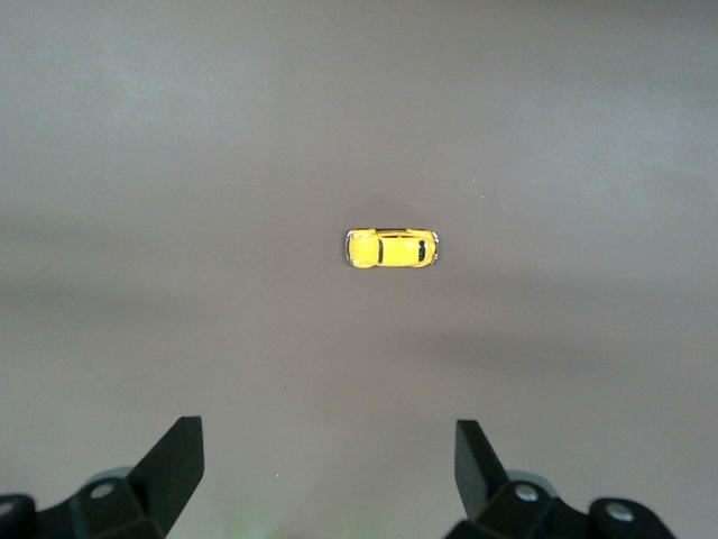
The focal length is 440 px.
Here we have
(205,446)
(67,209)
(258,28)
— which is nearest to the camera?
(258,28)

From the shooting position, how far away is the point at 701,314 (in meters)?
0.575

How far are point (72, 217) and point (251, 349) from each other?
0.277 m

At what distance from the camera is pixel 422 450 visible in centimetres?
61.8

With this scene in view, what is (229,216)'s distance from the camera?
53.7 centimetres

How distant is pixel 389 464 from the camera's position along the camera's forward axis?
2.043 ft

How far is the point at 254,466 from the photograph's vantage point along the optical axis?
24.47 inches

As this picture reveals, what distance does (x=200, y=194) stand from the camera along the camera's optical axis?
530 millimetres

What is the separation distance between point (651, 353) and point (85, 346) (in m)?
0.763

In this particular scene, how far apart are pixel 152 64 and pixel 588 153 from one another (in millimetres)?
526

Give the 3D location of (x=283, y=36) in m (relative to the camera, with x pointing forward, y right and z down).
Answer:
(0.490, -0.089, -0.267)

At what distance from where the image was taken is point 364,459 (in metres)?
0.621

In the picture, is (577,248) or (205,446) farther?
(205,446)

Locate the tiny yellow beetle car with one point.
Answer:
(390, 247)

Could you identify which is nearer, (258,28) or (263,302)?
(258,28)

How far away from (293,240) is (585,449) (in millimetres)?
508

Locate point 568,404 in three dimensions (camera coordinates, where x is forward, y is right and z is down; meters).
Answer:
(0.603, 0.289, 0.187)

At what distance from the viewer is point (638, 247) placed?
1.811 feet
